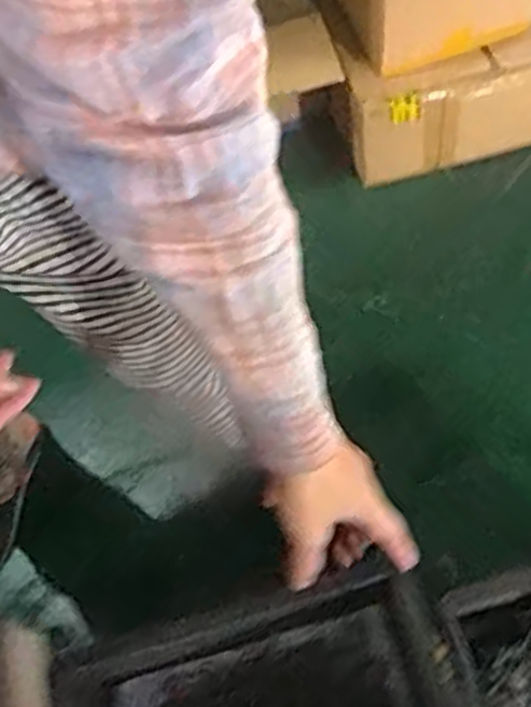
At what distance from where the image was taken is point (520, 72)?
119.9 cm

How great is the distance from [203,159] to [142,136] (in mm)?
25

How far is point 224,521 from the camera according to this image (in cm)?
118.7

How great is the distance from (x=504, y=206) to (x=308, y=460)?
3.233ft

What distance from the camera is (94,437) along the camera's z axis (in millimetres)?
1240

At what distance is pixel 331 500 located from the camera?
492 mm

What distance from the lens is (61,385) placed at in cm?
125.8

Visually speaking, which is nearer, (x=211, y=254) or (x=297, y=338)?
(x=211, y=254)

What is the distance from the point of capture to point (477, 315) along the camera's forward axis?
125.8cm

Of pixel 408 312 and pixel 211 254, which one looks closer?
pixel 211 254

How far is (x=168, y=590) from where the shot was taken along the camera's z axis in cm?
115.4

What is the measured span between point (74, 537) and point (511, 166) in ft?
2.924

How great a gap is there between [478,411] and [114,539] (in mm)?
549

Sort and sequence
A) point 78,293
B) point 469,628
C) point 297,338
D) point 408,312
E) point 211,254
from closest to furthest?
point 211,254 < point 297,338 < point 78,293 < point 469,628 < point 408,312

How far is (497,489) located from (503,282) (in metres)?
0.340

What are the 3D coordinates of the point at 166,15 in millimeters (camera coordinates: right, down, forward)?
(-33, -113, 270)

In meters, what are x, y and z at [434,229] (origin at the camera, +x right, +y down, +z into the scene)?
(0.275, -0.202, 1.309)

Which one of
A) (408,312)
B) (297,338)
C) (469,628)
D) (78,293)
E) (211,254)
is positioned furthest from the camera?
(408,312)

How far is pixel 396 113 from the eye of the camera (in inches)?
47.09

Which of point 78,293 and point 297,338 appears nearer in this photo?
point 297,338

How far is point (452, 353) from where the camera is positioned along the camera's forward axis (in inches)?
48.59

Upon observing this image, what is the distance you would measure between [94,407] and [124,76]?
100.1 cm

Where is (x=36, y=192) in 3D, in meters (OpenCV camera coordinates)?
(-0.134, -0.096, 0.488)
